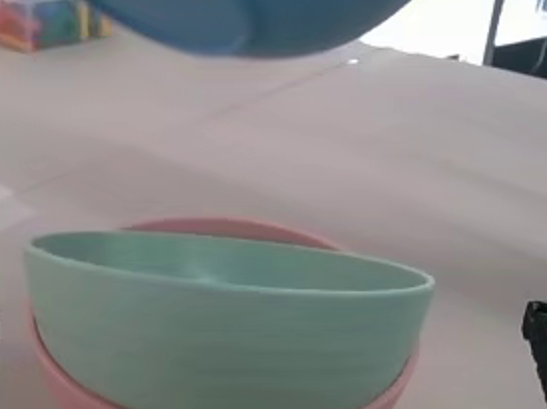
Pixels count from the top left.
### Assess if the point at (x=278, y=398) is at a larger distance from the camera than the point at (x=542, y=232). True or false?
False.

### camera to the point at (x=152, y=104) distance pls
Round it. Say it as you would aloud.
Sixty centimetres.

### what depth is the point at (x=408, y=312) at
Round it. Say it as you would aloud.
Twenty-two centimetres.

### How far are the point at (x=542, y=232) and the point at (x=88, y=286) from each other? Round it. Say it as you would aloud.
Thirty-three centimetres.

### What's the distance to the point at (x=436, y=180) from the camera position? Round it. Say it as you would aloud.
Fifty-one centimetres.

